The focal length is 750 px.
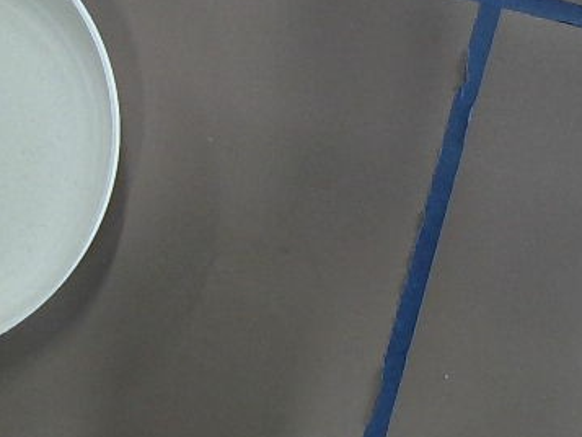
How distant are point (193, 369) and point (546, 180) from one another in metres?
0.186

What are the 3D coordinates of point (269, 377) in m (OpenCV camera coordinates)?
(-0.010, 0.074, 0.351)

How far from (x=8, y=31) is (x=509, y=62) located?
0.233 m

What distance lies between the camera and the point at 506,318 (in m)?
0.338

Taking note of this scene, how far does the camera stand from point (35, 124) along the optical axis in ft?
1.199

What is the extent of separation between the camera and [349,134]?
35.0 cm

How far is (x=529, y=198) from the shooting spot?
0.338m

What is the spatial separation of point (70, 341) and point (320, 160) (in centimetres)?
14.5

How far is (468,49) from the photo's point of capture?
34.4 centimetres

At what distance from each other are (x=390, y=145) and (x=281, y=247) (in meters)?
0.069

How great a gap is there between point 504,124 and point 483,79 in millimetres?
23

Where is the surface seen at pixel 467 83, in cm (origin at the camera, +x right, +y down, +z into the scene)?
(8.1, -6.2, 34.4)

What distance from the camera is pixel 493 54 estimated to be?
343 millimetres

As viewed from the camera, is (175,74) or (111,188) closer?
(111,188)

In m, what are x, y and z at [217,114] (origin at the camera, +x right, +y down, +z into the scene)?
(-0.034, -0.048, 0.359)

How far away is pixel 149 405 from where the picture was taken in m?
0.358

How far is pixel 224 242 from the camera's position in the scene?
14.03 inches

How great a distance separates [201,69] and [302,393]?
0.159 m

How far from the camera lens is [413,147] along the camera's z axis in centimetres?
34.6
